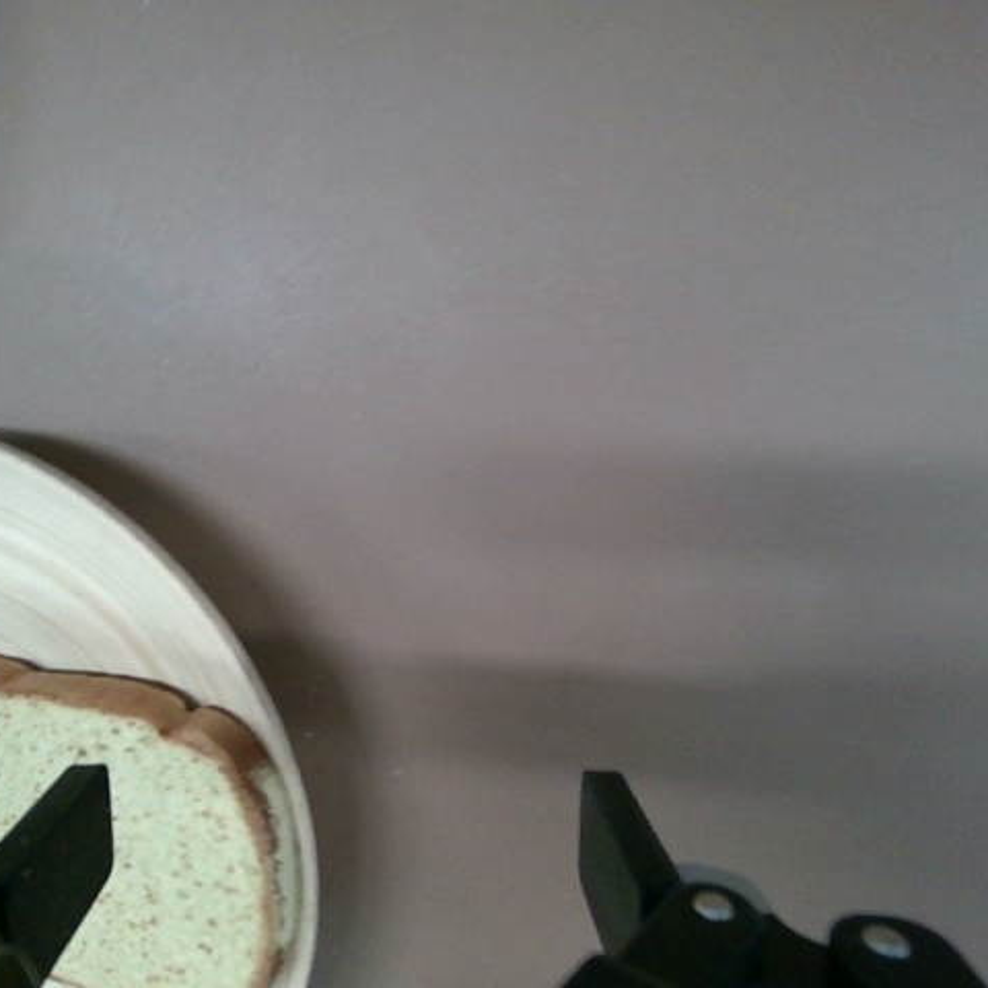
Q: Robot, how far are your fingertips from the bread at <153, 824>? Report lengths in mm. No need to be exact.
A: 109 mm
